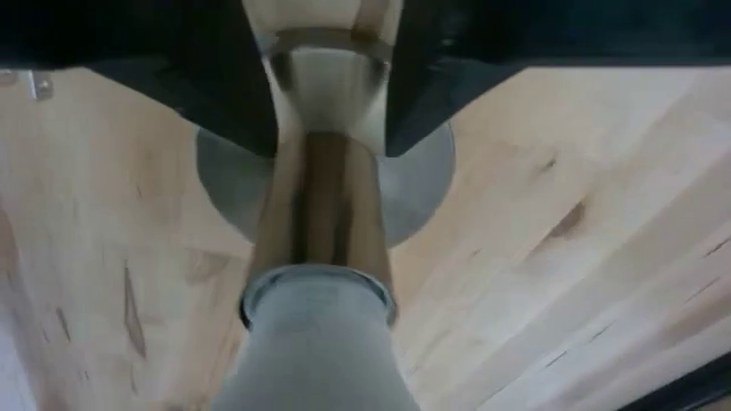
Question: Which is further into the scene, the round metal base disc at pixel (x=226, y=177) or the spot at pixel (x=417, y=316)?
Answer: The spot at pixel (x=417, y=316)

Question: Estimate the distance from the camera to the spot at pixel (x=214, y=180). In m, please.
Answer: About 0.153m

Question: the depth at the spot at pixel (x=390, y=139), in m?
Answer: About 0.091m

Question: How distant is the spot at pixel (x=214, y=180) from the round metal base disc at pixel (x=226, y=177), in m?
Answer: About 0.008m

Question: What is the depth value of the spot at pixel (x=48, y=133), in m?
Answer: About 0.143m

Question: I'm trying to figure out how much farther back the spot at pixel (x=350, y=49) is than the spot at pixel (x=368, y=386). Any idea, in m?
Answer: About 0.055m

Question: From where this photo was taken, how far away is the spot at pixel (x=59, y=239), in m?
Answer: About 0.179m

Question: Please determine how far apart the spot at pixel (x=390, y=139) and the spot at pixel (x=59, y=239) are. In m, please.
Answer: About 0.181m

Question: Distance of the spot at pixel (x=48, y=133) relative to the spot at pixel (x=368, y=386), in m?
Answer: About 0.160m

